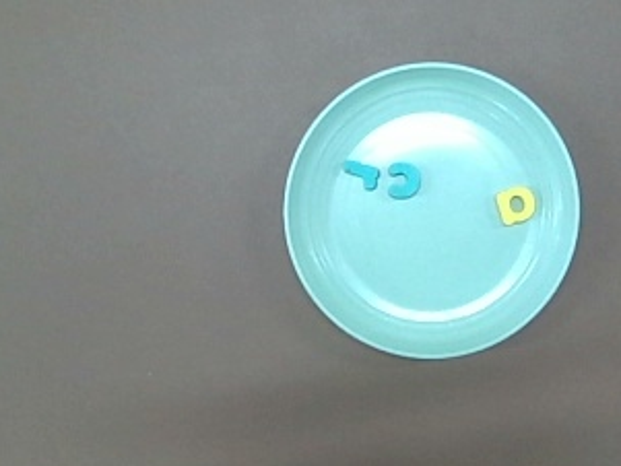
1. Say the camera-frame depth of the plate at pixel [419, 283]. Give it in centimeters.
55.9
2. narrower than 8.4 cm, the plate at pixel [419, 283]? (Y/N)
N.
